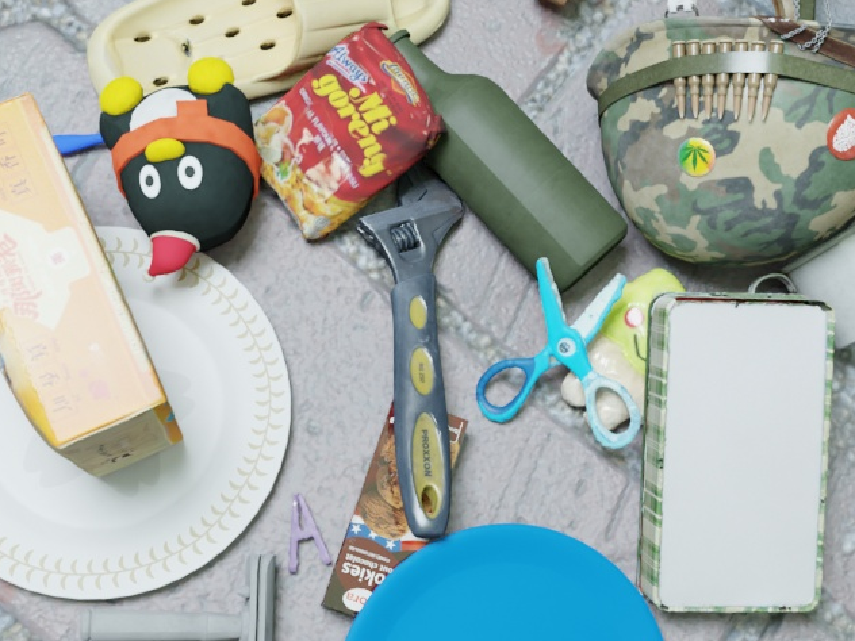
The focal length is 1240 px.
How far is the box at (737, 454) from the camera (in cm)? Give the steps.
Endpoints: (749, 292), (730, 614)
Real size ~ 20.9 cm
Size in pixels = sqrt((749 - 730)**2 + (614 - 292)**2) = 323 px
Depth = focal length * real size / size in pixels = 1240 * 20.9 / 323 = 80.2 cm
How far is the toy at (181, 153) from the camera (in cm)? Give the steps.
Endpoints: (120, 76), (181, 269)
Real size ~ 13.0 cm
Size in pixels = sqrt((181 - 120)**2 + (269 - 76)**2) = 202 px
Depth = focal length * real size / size in pixels = 1240 * 13.0 / 202 = 79.8 cm
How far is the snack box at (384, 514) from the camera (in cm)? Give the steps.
Endpoints: (393, 408), (323, 605)
Real size ~ 13.5 cm
Size in pixels = sqrt((393 - 323)**2 + (605 - 408)**2) = 209 px
Depth = focal length * real size / size in pixels = 1240 * 13.5 / 209 = 80.1 cm
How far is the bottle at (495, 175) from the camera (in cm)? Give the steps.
Endpoints: (391, 36), (600, 259)
Real size ~ 20.8 cm
Size in pixels = sqrt((600 - 391)**2 + (259 - 36)**2) = 306 px
Depth = focal length * real size / size in pixels = 1240 * 20.8 / 306 = 84.3 cm
